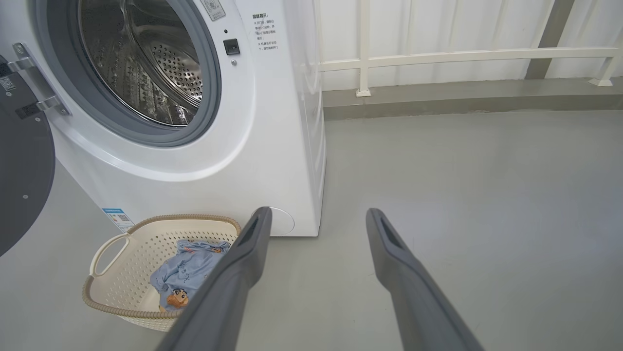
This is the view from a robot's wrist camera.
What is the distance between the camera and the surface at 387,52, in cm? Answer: about 111.8 centimeters
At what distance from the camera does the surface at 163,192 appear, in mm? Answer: about 557 millimeters
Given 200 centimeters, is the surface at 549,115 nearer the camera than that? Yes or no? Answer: yes
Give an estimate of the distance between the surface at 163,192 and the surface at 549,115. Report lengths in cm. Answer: about 146.9 centimeters
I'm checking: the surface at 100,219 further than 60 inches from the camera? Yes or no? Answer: no
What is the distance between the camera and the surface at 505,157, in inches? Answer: about 31.8 inches
